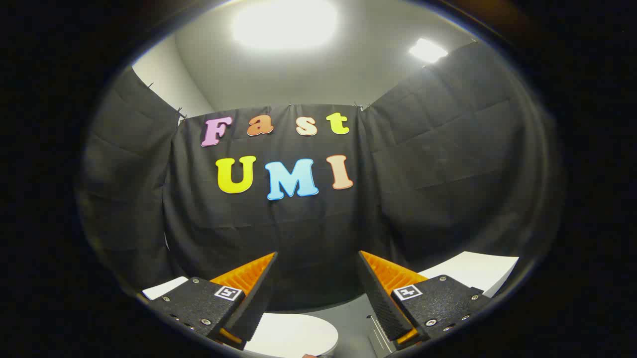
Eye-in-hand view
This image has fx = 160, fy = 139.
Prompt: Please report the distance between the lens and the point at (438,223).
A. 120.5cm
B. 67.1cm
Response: B

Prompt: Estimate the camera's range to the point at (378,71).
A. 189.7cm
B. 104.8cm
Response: A

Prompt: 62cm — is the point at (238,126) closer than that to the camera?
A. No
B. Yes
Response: A

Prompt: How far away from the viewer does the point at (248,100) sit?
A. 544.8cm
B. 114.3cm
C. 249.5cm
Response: C

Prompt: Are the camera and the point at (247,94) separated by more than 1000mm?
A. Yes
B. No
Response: A

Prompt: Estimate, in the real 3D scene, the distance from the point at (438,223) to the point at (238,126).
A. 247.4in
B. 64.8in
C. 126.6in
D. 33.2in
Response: B

